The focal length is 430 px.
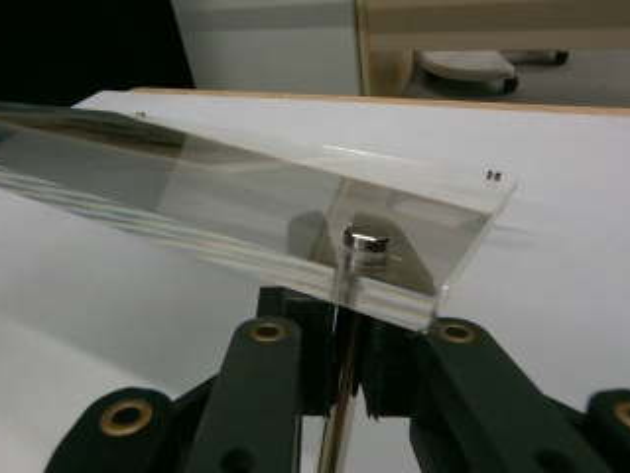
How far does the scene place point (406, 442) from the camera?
187 millimetres

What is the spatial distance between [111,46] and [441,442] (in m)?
1.444

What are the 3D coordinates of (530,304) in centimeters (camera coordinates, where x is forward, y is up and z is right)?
(23.5, -3.7, 11.6)

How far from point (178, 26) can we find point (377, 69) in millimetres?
709

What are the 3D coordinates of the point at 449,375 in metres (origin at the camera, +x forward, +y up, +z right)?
(0.061, -0.020, 0.019)

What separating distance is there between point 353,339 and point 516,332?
17.1 cm

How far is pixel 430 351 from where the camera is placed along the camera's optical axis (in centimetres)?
6.8

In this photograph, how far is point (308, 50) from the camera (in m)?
1.453

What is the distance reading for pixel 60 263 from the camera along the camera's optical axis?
0.322m

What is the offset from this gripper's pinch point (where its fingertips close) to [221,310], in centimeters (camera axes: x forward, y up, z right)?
(15.0, -3.9, -6.2)

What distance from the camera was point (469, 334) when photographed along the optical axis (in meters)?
0.073

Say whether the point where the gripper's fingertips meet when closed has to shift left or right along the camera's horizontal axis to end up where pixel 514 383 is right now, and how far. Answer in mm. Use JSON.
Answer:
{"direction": "right", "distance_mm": 23}

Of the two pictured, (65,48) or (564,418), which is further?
(65,48)

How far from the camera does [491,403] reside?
0.055m

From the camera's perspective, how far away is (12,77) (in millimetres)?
1027

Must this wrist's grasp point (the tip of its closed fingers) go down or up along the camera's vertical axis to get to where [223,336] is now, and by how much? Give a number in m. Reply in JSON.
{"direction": "down", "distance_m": 0.051}

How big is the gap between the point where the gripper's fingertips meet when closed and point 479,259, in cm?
18.1

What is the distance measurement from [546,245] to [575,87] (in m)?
1.697

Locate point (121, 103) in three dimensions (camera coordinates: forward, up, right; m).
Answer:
(0.580, 0.184, -0.268)

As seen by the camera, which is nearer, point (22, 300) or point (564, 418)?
point (564, 418)

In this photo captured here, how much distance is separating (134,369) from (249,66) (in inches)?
57.86

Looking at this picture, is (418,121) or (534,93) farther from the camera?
(534,93)

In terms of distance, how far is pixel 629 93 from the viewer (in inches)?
60.74

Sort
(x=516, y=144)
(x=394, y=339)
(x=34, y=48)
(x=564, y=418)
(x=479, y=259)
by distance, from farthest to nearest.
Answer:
(x=34, y=48)
(x=516, y=144)
(x=479, y=259)
(x=394, y=339)
(x=564, y=418)

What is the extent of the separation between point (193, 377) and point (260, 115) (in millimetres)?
329

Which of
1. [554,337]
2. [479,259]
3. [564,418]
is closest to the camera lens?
[564,418]

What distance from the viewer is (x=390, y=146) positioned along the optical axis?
0.384 m
